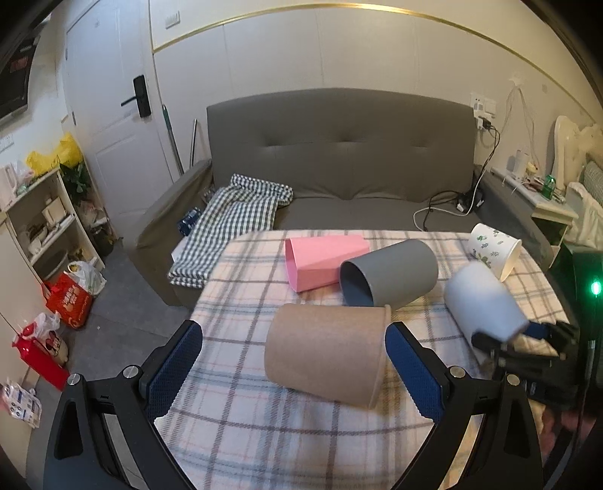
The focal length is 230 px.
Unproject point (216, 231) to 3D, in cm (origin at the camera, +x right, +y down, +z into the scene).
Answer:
(-24.7, -8.5, 71.2)

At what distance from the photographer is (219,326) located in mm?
252

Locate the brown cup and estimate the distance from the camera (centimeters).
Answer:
(326,356), 14.3 centimeters

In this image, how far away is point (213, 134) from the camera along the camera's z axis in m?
0.848

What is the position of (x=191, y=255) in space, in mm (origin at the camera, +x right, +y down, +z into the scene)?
(-309, -8, 659)

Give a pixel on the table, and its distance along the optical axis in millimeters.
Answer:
(264,434), 158 millimeters

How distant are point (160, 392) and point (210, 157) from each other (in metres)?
1.135

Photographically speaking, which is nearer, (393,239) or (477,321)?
(477,321)

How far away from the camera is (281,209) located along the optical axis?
855 mm

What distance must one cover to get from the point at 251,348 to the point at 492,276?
273 mm

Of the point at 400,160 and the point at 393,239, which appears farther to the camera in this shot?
the point at 400,160

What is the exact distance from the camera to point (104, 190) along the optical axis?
1217 millimetres

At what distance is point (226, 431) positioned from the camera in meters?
0.159

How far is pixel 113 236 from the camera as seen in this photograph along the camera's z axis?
1.469m

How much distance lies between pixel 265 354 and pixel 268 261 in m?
0.186

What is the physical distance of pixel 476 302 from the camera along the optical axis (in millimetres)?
176

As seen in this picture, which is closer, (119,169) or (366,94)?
(366,94)

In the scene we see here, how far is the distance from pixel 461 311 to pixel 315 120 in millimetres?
817

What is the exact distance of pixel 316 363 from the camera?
0.475 feet
